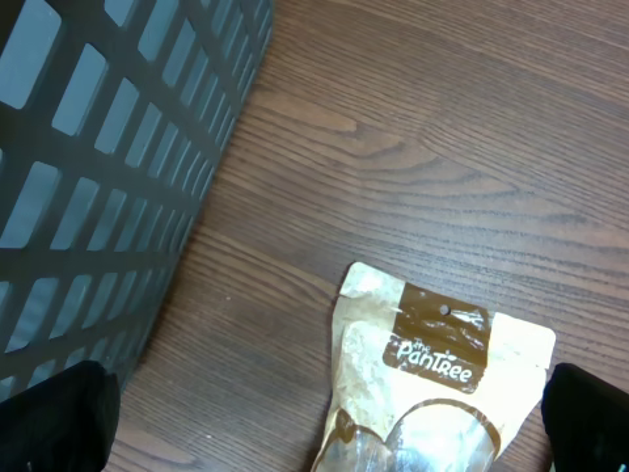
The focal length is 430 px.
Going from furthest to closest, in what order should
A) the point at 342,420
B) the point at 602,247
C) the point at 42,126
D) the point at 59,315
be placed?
the point at 602,247 → the point at 342,420 → the point at 59,315 → the point at 42,126

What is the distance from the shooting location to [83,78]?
0.134m

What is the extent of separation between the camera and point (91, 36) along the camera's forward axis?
12.9 centimetres

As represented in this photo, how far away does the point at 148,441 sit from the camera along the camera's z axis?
1.064ft

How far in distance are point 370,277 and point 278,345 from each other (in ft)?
0.284

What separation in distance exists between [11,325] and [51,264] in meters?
0.024

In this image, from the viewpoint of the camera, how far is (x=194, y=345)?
327mm

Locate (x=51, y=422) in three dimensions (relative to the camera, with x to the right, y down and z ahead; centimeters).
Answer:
(-4.6, 3.3, 7.4)

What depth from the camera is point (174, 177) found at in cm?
24.3

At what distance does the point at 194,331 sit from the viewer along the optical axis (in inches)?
12.90

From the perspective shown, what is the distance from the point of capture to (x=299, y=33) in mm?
341

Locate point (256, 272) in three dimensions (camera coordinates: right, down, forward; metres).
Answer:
(-0.045, 0.028, 0.328)

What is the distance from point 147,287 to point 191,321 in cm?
6.7

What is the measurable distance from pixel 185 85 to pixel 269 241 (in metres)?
0.147

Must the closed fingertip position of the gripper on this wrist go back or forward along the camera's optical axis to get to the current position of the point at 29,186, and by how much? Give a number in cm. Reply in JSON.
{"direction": "forward", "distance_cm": 3.5}

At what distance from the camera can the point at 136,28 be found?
15.0cm

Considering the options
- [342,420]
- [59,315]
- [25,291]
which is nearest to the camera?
[25,291]

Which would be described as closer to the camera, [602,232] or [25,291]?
[25,291]

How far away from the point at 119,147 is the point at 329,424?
0.752 feet

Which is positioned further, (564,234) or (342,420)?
(564,234)

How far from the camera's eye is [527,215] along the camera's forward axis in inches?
12.61

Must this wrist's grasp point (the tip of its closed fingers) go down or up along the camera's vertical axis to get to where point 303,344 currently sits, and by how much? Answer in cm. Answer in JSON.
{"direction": "down", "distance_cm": 4.8}

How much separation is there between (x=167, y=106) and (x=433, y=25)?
9.38 inches

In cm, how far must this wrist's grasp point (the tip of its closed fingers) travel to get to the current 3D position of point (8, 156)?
10.3

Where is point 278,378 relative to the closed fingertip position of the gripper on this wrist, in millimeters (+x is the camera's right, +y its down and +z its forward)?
(-27, 74, 226)

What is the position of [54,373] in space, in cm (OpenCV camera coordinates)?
(-11.7, 6.2, 19.0)
